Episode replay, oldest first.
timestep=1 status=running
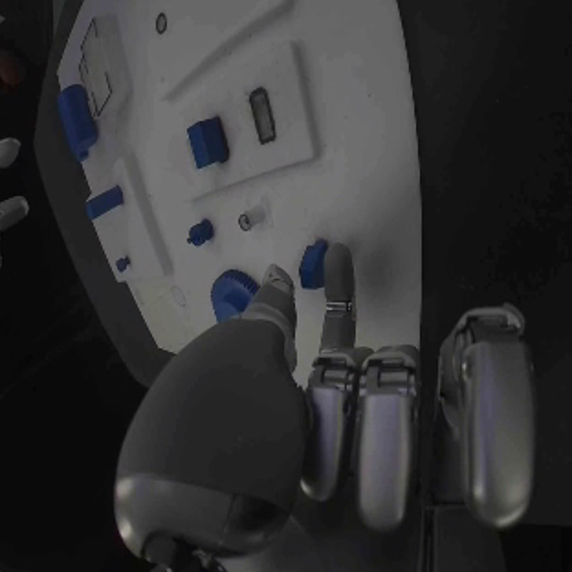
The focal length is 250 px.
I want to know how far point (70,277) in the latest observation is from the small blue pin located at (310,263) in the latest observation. About 126.2 cm.
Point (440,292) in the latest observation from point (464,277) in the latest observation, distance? About 1.7 cm.
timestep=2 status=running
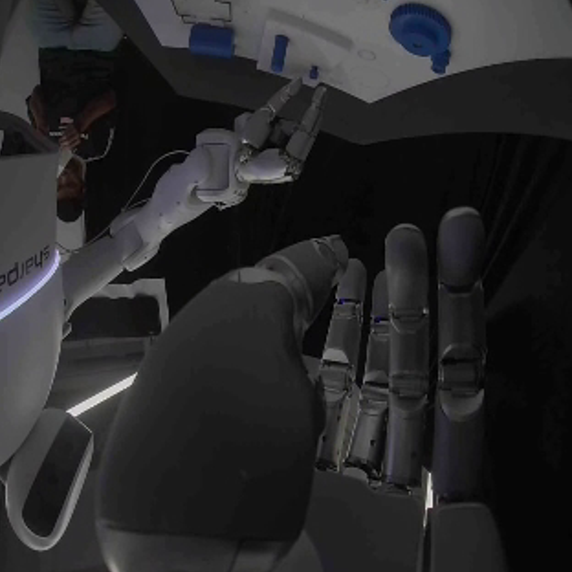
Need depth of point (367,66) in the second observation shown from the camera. About 30.2 cm.
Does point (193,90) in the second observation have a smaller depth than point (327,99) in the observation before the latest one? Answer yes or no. No.
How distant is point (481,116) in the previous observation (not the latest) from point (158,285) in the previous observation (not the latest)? About 32.7 cm.
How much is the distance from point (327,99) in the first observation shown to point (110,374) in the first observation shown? About 129.7 cm.
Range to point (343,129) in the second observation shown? About 66.1 cm.
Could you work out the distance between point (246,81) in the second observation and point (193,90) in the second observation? About 19.9 cm.
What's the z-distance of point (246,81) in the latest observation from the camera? About 48.6 cm.
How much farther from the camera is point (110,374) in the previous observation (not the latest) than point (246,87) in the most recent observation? 46.9 cm.
